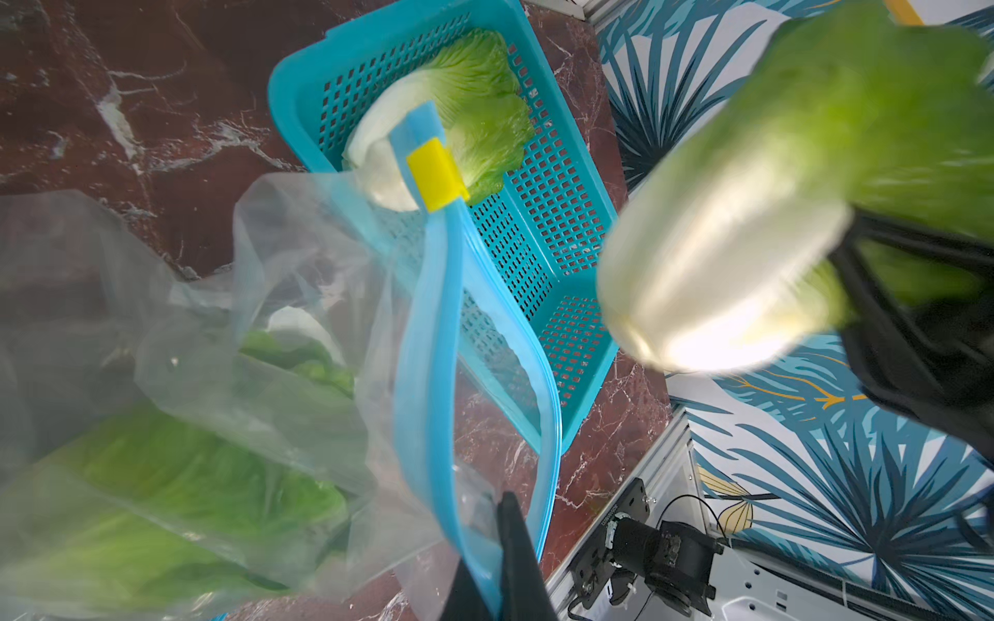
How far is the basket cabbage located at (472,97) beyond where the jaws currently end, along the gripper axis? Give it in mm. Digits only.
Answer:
291
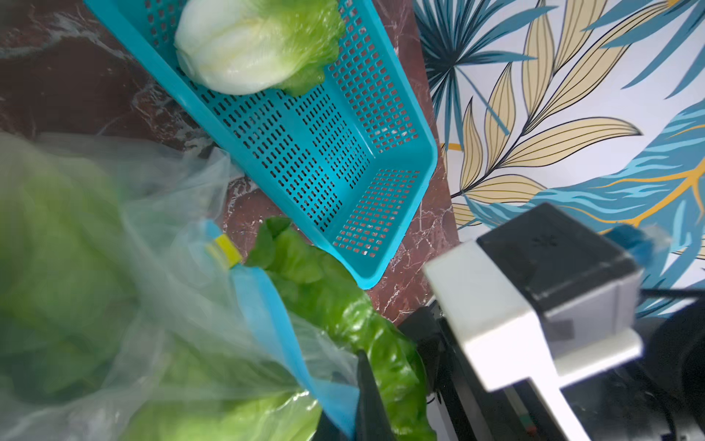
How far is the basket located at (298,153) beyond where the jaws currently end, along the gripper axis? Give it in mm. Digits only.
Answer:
298
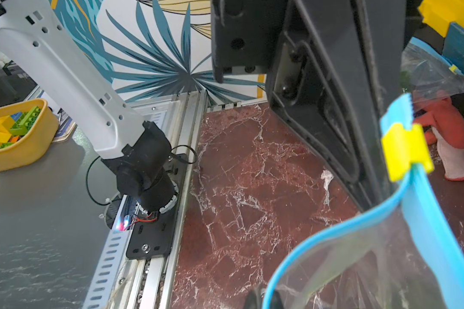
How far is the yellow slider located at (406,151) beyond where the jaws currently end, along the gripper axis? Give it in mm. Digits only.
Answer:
9
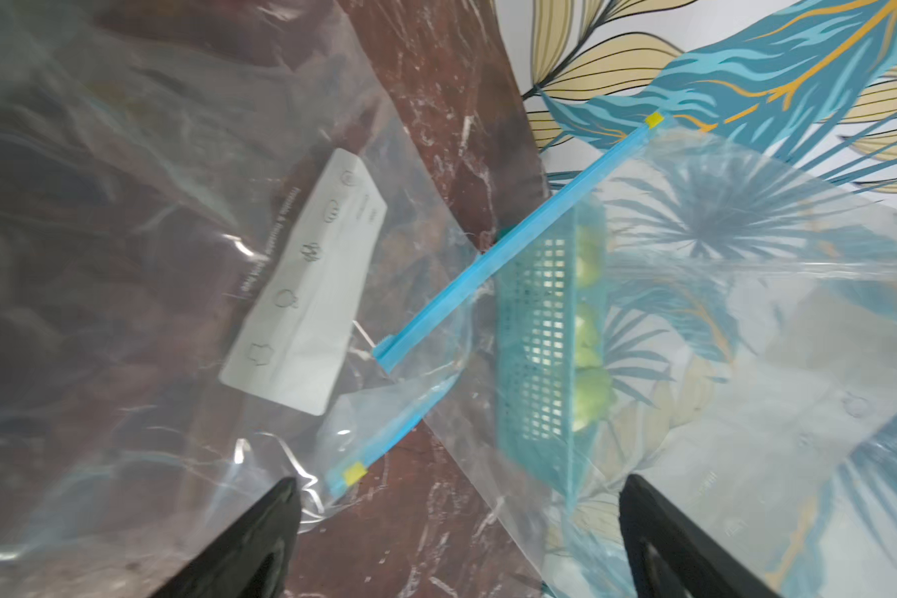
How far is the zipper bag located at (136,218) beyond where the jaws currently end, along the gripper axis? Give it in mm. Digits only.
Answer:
68
